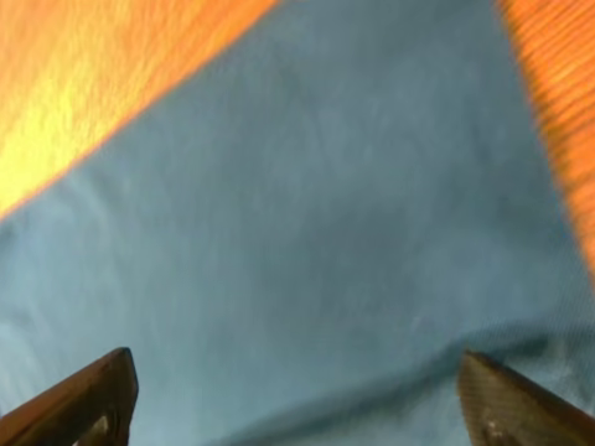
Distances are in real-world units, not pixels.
Question: What's the length of the vector from the spot at pixel (x=388, y=423) to the spot at pixel (x=445, y=77)?
Answer: Around 13.9 centimetres.

Question: which one is more distant the spot at pixel (x=445, y=77) or the spot at pixel (x=34, y=278)
Answer: The spot at pixel (x=34, y=278).

Question: Find the depth of the spot at pixel (x=388, y=423).
Answer: Around 16.7 centimetres.

Question: At what distance from the camera does the spot at pixel (x=366, y=366) appear?
Answer: Around 17.0 centimetres.

Question: How far back from the lens is the spot at pixel (x=583, y=129)?
Answer: Around 12.1 centimetres.

Question: Depth of the spot at pixel (x=431, y=316) from the viewer?
Answer: Around 15.3 centimetres.

Question: dist the spot at pixel (x=583, y=129) to the spot at pixel (x=366, y=366)?
Answer: Around 11.8 centimetres.

Question: What's the distance to the spot at pixel (x=373, y=311) from the camera position?
Answer: Around 16.5 centimetres.

